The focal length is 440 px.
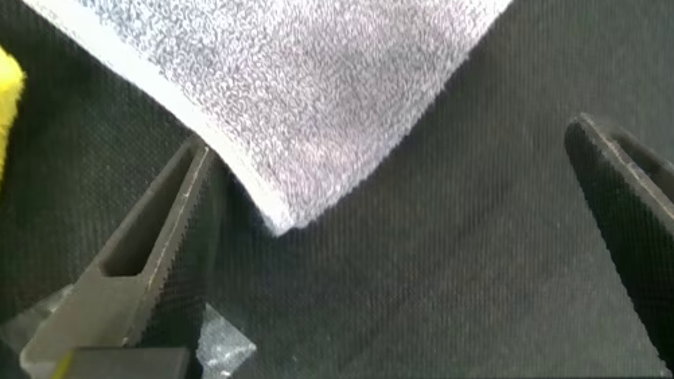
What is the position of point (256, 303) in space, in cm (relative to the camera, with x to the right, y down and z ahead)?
(-2.3, 3.3, 12.5)

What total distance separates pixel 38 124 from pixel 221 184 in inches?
1.83

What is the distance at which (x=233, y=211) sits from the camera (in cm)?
12.2

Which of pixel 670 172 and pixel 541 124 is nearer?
pixel 670 172

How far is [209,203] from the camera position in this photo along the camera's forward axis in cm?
10.1

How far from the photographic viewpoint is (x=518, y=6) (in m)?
0.146

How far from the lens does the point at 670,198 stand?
0.091 meters

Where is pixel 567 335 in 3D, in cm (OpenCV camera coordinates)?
(8.5, 5.4, 16.1)

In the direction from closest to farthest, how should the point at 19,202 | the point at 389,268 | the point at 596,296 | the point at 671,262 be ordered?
the point at 671,262, the point at 19,202, the point at 389,268, the point at 596,296

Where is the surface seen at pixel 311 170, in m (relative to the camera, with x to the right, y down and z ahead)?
(-0.007, -0.005, 0.122)

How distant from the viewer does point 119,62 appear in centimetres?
10.7

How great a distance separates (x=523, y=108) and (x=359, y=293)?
3.31 inches

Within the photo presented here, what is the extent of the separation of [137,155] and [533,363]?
150mm

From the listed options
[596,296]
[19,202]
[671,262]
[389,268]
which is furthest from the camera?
[596,296]

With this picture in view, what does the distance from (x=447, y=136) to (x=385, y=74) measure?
1.17 inches

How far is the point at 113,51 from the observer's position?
4.18 inches

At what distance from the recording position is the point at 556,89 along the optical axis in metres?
0.153

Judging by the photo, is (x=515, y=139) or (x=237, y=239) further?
(x=515, y=139)

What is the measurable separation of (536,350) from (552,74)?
9.8cm

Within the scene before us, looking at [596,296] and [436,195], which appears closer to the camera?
[436,195]

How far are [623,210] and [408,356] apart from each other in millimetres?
78

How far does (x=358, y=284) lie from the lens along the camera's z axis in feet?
0.440

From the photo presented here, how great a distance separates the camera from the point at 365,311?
0.444 feet
